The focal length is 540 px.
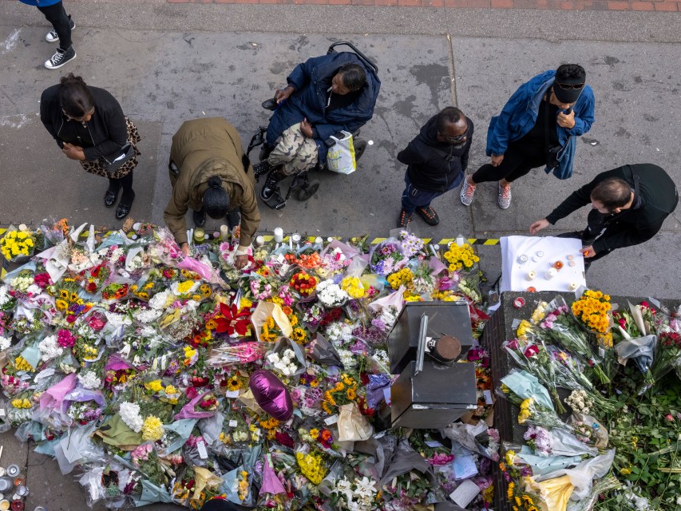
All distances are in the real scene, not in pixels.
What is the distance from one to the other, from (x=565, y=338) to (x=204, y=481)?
8.83ft

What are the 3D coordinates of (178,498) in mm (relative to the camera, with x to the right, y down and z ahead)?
(-1152, 1730, 3873)

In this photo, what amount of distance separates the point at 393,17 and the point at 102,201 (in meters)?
3.65

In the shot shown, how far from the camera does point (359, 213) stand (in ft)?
16.9

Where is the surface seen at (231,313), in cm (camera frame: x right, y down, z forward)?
(-82, 44, 410)

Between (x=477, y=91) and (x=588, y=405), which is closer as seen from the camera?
(x=588, y=405)

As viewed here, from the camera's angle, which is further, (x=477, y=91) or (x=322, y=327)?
(x=477, y=91)

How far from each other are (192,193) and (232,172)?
31 cm

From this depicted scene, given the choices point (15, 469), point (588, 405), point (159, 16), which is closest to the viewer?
point (588, 405)

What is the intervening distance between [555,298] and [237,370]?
2.35 metres

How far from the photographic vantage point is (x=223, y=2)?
5.98 metres

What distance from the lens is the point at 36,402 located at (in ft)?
13.4

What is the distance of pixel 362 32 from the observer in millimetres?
5929

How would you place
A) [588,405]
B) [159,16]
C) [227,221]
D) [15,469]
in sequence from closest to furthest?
[588,405] → [15,469] → [227,221] → [159,16]

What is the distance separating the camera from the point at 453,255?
4505mm

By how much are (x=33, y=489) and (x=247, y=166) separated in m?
2.95

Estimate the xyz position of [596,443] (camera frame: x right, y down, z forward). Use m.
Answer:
(1.61, 1.18, 3.36)

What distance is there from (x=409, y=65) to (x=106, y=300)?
3.82 metres

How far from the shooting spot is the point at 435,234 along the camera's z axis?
16.8 ft

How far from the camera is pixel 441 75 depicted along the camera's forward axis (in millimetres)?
5748

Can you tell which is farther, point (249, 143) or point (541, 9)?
point (541, 9)

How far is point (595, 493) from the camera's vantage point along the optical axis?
315cm

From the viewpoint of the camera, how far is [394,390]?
3.34 meters
